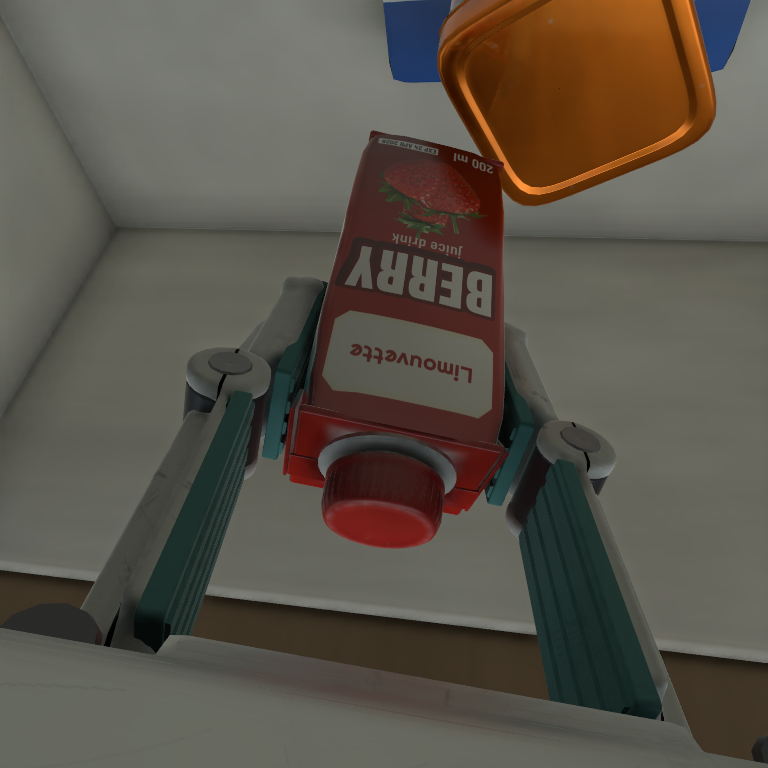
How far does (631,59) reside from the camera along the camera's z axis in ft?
0.638

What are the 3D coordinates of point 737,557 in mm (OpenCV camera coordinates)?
(177, 87, 309)

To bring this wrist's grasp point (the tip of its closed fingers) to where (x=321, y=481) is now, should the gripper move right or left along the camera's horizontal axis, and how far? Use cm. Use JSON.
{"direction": "left", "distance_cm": 1.9}

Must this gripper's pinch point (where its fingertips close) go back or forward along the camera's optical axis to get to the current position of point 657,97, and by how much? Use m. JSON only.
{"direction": "forward", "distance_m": 0.031}

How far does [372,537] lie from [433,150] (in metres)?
0.118

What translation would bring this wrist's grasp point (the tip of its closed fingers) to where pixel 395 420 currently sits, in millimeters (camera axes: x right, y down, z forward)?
(-1, 13, -44)

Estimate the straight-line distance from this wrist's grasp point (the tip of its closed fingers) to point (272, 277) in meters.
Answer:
0.312

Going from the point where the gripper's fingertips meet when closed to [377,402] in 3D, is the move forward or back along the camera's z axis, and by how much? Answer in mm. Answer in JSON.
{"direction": "back", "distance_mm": 42}

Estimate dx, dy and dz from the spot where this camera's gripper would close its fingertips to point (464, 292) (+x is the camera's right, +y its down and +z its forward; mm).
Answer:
(16, -17, -18)

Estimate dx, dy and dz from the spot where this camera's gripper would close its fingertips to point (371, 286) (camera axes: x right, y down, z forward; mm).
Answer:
(-7, -18, -23)

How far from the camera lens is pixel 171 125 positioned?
0.432 meters

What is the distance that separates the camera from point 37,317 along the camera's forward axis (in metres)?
0.433

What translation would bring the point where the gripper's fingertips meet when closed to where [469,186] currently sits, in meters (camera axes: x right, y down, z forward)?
(0.021, -0.052, 0.009)

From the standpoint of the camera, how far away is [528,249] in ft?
1.496

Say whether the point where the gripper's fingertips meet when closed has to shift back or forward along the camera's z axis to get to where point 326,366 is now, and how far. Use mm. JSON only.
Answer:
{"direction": "back", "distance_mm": 38}

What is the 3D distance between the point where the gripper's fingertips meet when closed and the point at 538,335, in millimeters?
255

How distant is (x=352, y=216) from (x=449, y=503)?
0.079 meters

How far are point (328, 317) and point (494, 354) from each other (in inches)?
1.57

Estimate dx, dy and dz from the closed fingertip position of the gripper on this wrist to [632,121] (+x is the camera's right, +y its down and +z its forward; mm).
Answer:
(81, -84, 38)

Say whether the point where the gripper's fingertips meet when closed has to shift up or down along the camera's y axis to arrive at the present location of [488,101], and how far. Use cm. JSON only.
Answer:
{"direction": "up", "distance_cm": 9.2}
